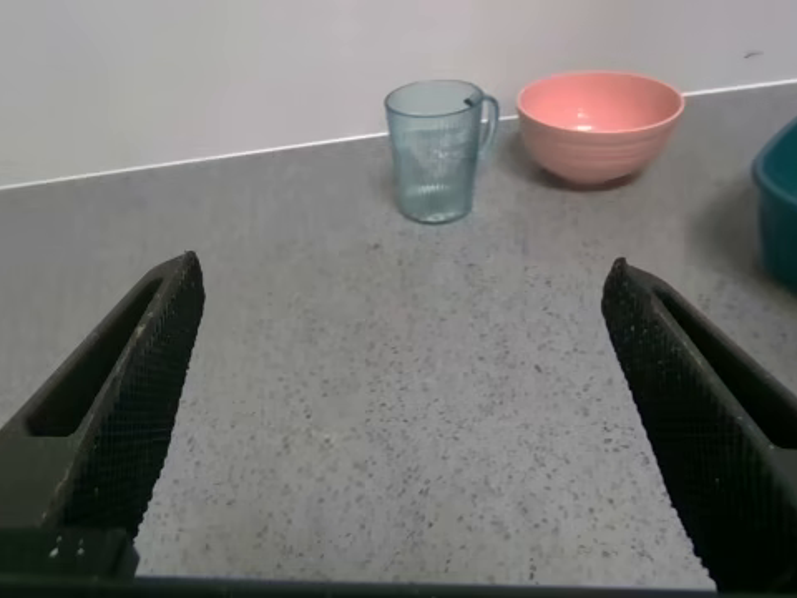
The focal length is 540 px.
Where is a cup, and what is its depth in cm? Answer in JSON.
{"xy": [440, 147], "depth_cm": 44.7}
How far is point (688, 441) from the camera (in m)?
0.089
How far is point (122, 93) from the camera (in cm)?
62.8
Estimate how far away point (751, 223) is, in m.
0.448
